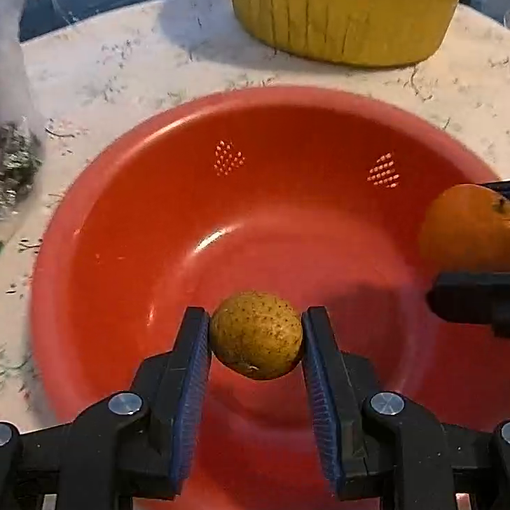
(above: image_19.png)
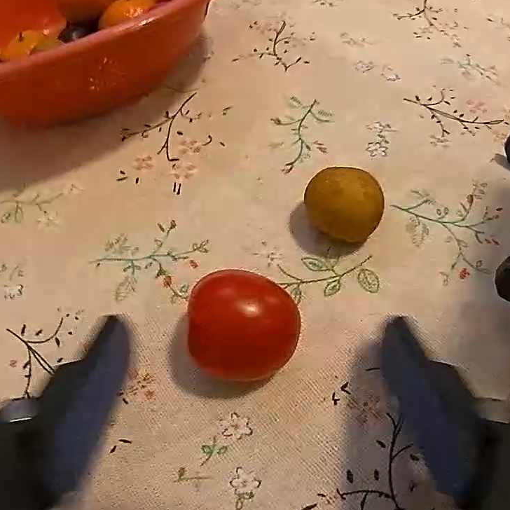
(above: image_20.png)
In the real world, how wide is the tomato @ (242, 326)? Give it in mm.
31 mm

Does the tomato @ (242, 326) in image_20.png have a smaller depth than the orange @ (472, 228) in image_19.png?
yes

